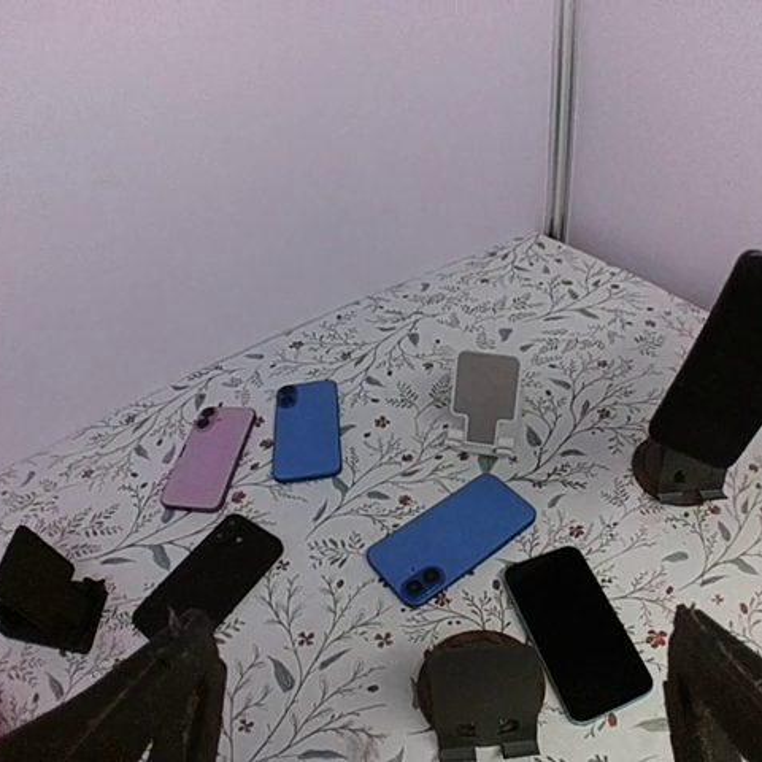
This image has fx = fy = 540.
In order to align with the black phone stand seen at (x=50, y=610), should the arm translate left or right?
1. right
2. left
2.
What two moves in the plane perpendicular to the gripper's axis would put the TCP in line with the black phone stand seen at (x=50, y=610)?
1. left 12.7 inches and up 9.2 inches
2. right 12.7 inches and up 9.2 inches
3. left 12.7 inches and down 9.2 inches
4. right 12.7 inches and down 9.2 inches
3.
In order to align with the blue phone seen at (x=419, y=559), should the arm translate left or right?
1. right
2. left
2.
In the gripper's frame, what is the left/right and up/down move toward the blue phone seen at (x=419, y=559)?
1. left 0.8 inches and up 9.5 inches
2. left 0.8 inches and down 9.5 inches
2.
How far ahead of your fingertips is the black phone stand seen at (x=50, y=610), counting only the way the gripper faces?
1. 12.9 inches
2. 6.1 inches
2.
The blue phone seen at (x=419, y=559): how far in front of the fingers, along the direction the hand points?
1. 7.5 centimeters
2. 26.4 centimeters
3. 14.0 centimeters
2.
